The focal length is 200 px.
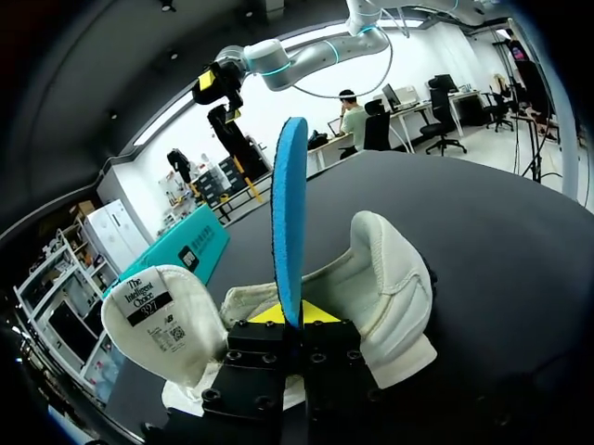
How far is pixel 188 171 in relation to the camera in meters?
2.29

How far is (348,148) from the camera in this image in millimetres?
2210

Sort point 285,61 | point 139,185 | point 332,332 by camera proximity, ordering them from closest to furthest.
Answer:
point 332,332 < point 285,61 < point 139,185

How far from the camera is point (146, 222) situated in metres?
2.65

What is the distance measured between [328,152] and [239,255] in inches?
105.80

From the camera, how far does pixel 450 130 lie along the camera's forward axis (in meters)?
1.87

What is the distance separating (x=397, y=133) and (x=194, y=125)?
3467 millimetres

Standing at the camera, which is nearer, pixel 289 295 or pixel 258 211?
pixel 289 295

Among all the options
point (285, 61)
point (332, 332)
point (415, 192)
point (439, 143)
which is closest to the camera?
point (332, 332)

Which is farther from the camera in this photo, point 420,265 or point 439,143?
point 439,143

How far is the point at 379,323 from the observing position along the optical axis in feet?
0.28

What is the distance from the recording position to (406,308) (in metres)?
0.09

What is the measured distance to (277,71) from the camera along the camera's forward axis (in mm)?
433

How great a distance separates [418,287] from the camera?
0.09 metres

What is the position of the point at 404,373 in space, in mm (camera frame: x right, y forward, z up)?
(75, 90, -100)

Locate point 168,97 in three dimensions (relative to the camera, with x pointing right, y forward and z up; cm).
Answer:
(-202.6, 212.2, 207.8)

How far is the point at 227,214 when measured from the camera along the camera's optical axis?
10.831 feet

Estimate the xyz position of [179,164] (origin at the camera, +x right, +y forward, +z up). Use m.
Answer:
(-1.541, 2.194, 0.841)

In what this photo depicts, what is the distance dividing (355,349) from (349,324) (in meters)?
0.01

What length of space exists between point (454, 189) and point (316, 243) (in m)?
0.28

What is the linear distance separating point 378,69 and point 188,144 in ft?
11.80

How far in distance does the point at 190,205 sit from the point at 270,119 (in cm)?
200.4
